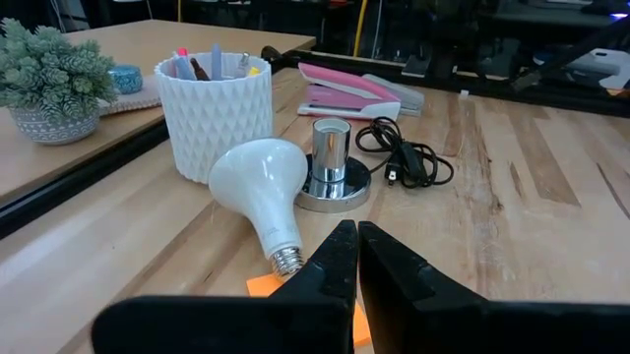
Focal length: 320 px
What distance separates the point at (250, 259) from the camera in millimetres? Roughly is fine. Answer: 281 millimetres.
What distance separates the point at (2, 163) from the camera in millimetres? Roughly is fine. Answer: 398 millimetres.
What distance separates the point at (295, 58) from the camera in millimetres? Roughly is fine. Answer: 782 millimetres.
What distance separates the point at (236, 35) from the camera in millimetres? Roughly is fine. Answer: 1012 millimetres.
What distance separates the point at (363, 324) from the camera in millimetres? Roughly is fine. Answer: 229 millimetres.
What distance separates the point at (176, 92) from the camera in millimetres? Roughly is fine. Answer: 304 millimetres.
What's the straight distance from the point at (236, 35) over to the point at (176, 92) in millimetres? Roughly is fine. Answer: 812 millimetres.
